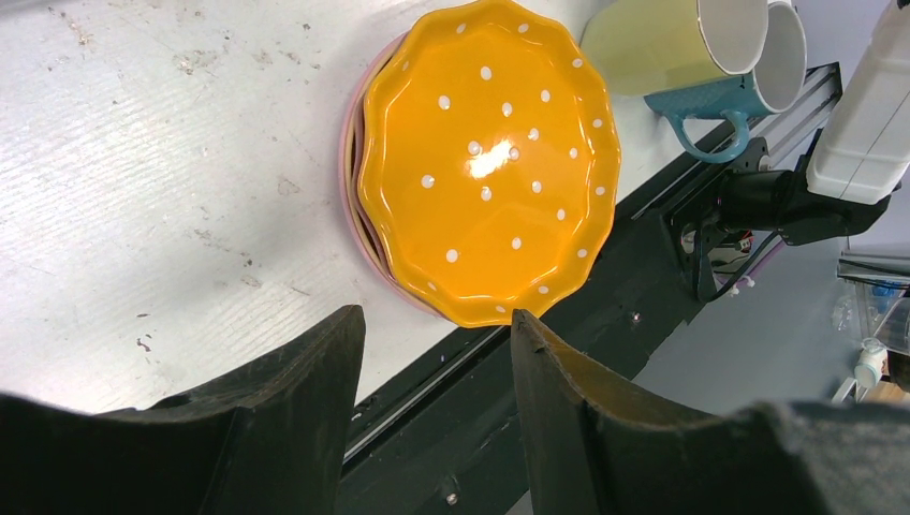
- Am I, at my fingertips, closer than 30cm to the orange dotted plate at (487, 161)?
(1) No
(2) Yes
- 2
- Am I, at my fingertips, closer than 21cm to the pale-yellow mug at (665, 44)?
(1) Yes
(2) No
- 2
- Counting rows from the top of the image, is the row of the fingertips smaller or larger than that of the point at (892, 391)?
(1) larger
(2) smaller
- 2
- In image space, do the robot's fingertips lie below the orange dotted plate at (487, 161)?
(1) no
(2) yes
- 2
